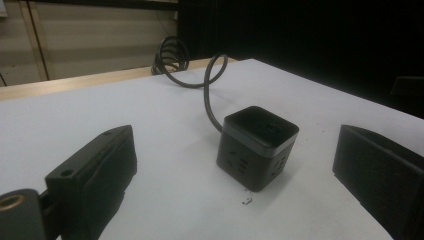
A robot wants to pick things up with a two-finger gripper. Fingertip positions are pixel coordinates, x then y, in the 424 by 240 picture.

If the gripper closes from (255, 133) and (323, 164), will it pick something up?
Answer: No

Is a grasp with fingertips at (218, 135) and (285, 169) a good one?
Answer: Yes

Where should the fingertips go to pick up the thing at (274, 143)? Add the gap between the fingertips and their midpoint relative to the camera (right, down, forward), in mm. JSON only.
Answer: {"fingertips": [[212, 139], [297, 156]], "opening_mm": 90, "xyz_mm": [44, 29, 227]}

